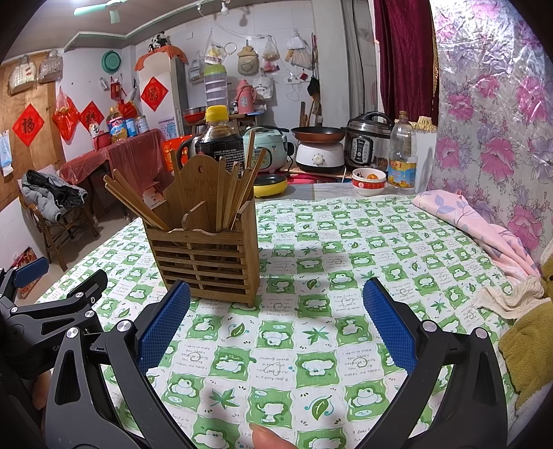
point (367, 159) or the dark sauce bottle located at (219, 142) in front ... dark sauce bottle located at (219, 142)
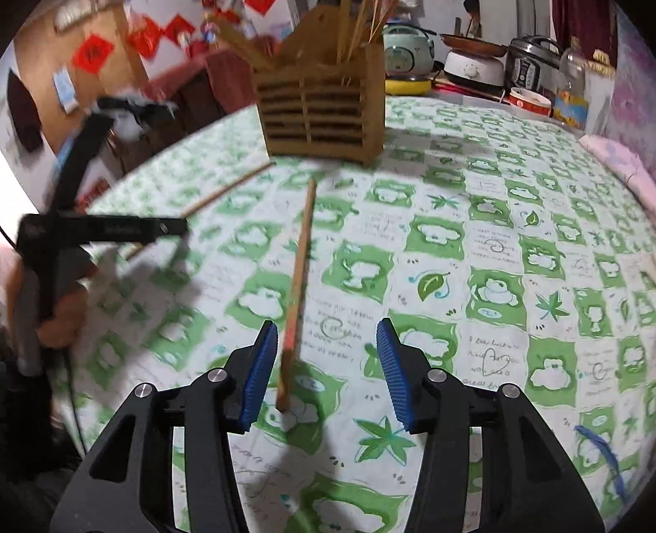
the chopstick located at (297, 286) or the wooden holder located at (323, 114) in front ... chopstick
